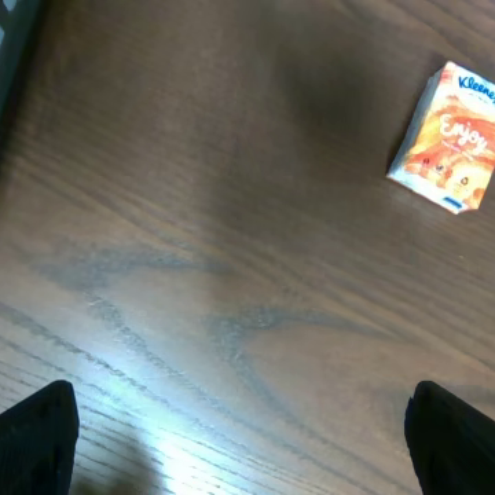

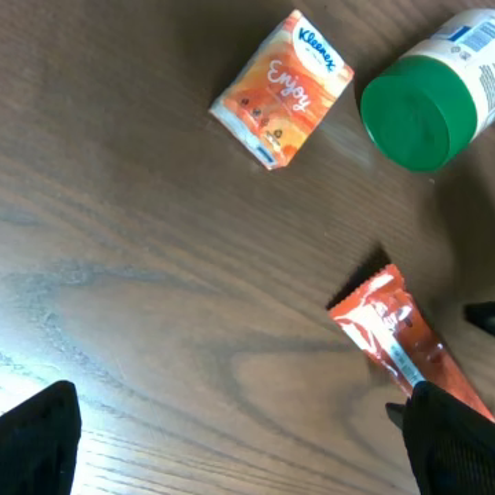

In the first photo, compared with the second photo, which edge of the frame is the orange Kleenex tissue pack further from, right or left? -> left
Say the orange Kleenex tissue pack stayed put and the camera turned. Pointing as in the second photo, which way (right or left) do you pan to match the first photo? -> left
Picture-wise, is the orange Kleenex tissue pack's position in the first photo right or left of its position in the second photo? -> right
